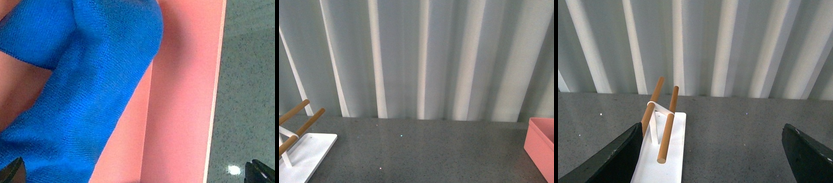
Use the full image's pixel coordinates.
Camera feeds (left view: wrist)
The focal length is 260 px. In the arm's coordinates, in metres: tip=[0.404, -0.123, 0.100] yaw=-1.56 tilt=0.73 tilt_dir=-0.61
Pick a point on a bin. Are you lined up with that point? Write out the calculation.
Bin: pixel (185, 98)
Where the gripper would land if lowered vertically: (39, 139)
Error right in the picture ≈ 0.159 m
Error up in the picture ≈ 0.045 m
Picture right, in the arm's axes = (cos(yaw), sin(yaw)) = (cos(-1.56), sin(-1.56)) = (0.011, -1.000)
Picture up, in the arm's axes = (-sin(yaw), cos(yaw)) = (1.000, 0.011)
Move = error right × picture right + error up × picture up = 0.159 × (0.011, -1.000) + 0.045 × (1.000, 0.011) = (0.047, -0.159) m
Goal = tip + move = (0.404, -0.123) + (0.047, -0.159) = (0.451, -0.282) m
Length of the move = √(0.047² + (-0.159)²) = 0.166 m
Lined up (within 0.02 m)? 0.166 ≥ 0.02, so no
